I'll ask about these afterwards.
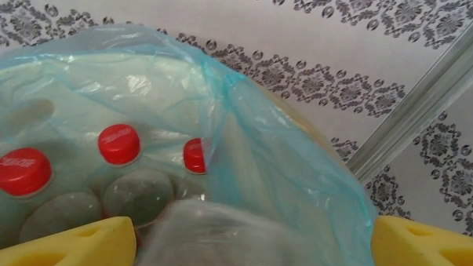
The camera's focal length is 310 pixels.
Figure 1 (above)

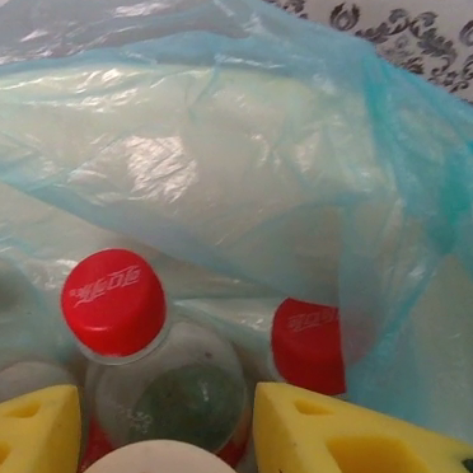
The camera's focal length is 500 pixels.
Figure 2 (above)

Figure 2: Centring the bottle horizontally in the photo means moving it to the right.
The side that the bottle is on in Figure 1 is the left.
